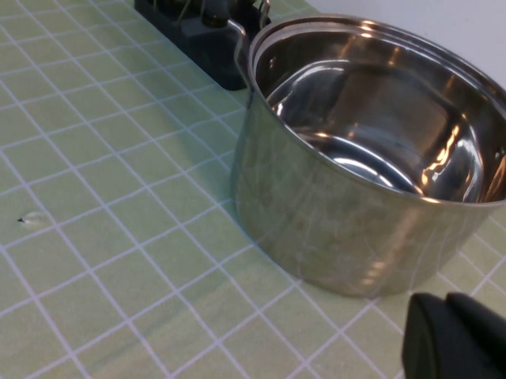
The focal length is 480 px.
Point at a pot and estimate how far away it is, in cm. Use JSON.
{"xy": [369, 165], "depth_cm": 50.0}
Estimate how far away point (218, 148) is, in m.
0.466
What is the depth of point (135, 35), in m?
0.563
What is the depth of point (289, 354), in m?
0.338
